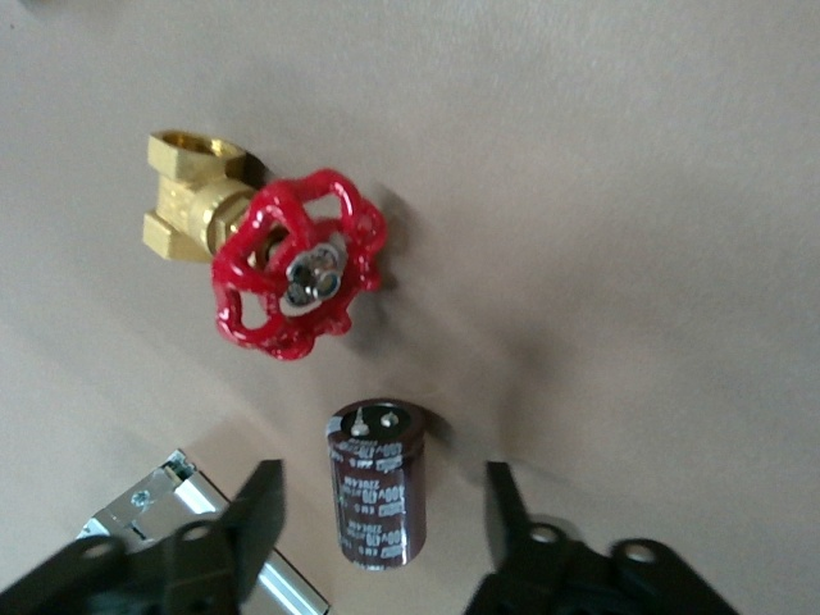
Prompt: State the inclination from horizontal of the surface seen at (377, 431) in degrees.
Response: 85

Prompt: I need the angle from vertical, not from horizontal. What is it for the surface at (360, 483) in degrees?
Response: 86

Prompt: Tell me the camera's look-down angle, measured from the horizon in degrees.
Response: 61

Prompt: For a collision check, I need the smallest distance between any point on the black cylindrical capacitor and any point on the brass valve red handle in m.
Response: 0.03

